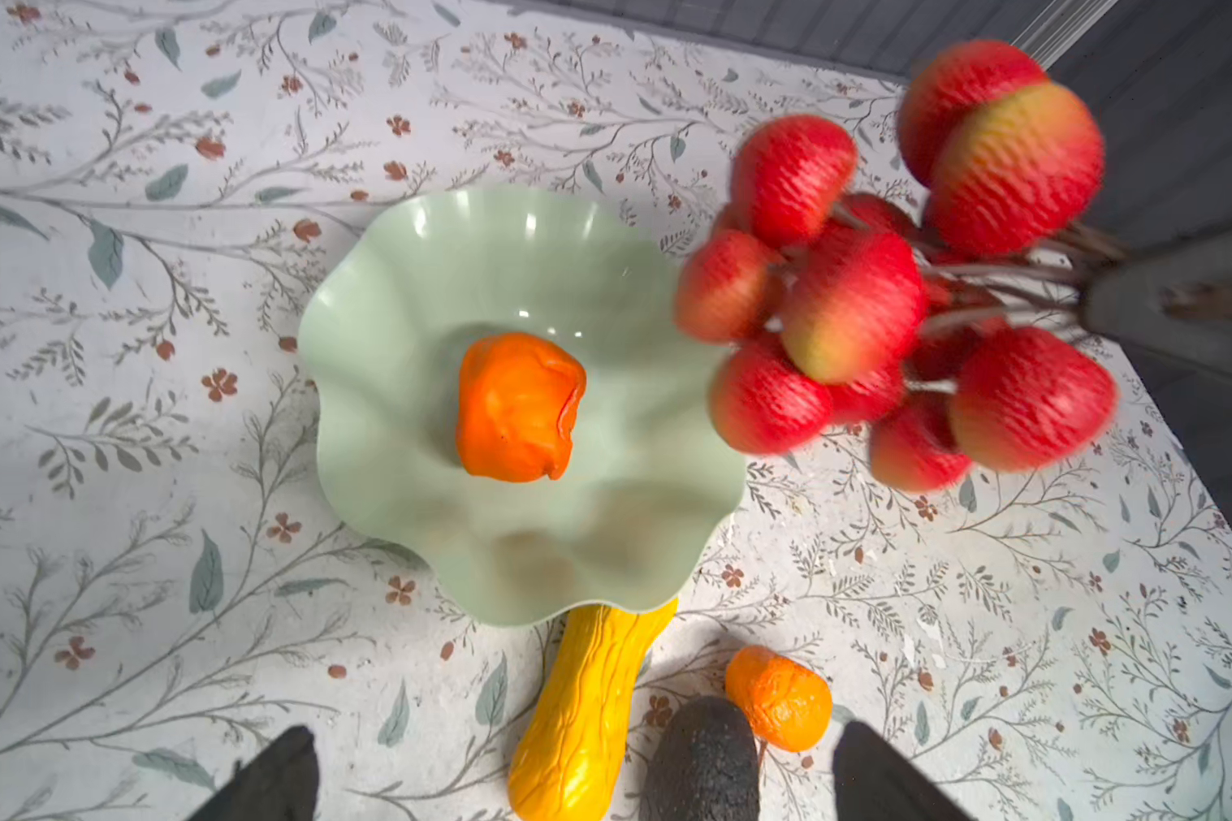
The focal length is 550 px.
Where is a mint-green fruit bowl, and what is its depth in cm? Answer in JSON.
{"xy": [473, 264], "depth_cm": 31.0}
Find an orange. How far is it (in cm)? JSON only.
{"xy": [781, 693], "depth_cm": 26.4}
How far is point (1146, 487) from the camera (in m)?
0.499
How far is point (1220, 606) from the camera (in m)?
0.468
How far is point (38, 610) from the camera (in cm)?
22.6
